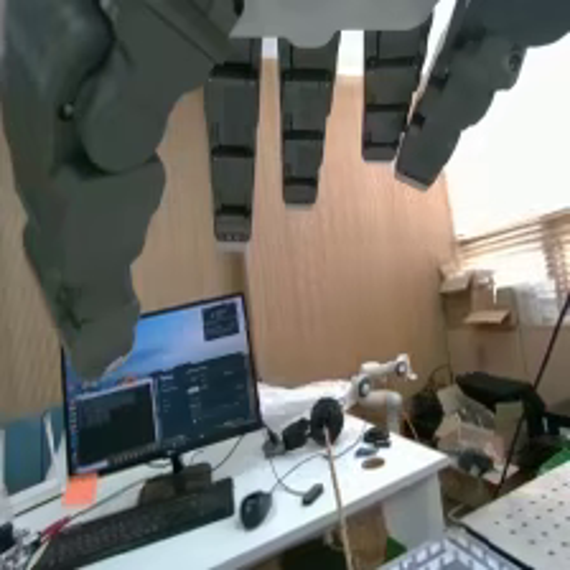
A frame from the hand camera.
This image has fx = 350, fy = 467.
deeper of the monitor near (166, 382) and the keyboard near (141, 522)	the monitor
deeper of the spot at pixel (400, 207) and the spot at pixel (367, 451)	the spot at pixel (400, 207)
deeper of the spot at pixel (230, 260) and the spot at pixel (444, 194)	the spot at pixel (444, 194)
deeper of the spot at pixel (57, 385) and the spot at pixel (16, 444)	the spot at pixel (57, 385)
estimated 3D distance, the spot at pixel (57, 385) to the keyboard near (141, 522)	1.98 m
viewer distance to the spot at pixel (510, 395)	2.20 m
